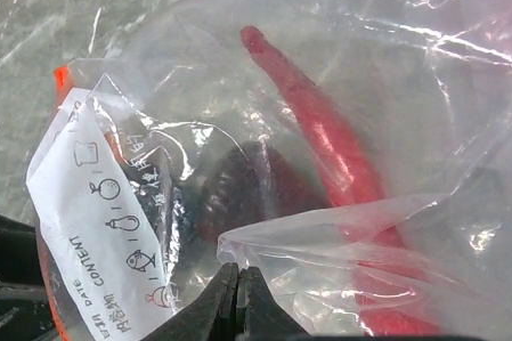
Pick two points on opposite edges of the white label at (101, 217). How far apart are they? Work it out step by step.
Physical size ≈ 4.0 cm
Opposite edges: (45, 243), (138, 201)
Size in pixels = √((138 − 45)² + (243 − 201)²) = 102 px
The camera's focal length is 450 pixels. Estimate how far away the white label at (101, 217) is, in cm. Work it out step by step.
Distance from the camera = focal length × physical size / size in pixels = 450 × 4.0 / 102 = 17.6 cm
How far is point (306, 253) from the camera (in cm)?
18.9
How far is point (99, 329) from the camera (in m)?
0.175
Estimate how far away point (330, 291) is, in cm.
19.0
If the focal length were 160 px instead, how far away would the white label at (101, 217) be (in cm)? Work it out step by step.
Distance from the camera = focal length × physical size / size in pixels = 160 × 4.0 / 102 = 6.3 cm
